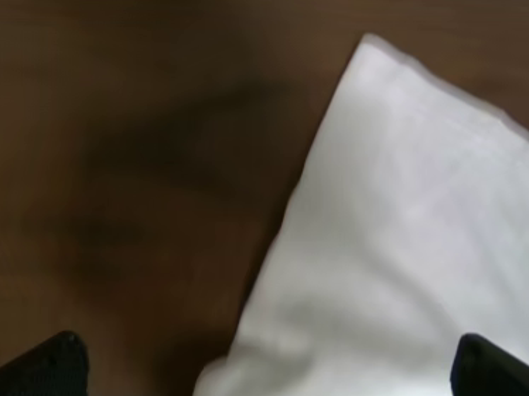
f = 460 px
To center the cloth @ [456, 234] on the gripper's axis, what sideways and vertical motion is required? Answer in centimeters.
Go 9.1 cm right and 3.9 cm down.

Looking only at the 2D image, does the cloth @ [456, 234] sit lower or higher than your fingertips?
In the 2D image, the cloth @ [456, 234] appears higher than the fingertips.

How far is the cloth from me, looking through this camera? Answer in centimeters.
21.6 cm from the camera.

